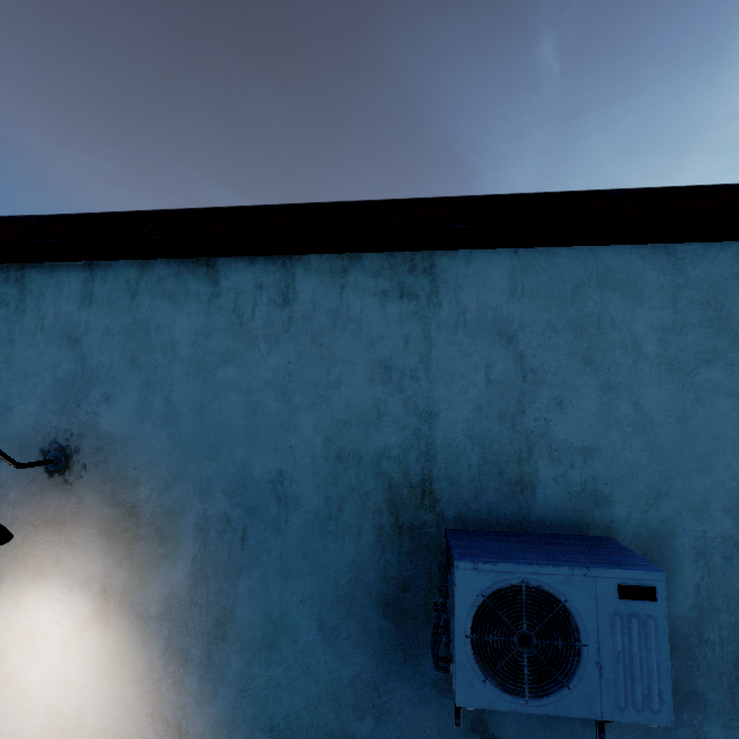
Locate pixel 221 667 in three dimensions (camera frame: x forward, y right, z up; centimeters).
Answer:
(192, -77, -155)

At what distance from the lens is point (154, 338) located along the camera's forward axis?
7.06ft

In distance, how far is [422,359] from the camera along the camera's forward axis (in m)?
1.98

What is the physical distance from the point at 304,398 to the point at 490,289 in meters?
1.17

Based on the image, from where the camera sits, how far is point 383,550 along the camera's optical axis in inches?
74.9

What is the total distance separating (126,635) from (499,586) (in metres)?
1.99

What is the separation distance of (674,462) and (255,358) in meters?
2.21

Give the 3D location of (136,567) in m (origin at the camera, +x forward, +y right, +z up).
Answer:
(2.02, -1.27, -1.08)

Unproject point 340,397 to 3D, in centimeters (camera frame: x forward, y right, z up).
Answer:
(201, -16, -15)

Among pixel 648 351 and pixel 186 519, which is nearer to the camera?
pixel 648 351

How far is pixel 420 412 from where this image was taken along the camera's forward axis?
1954 mm

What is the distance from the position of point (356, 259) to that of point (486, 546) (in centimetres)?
158

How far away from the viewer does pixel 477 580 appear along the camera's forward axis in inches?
57.1

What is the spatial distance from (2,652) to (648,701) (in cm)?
315

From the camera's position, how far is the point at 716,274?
1875 millimetres

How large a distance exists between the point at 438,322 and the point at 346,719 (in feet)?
6.75

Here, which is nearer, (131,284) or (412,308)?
(412,308)

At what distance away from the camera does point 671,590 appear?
175 cm

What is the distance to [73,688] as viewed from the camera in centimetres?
199

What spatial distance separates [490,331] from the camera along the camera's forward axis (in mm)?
1961

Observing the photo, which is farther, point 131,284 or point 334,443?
point 131,284
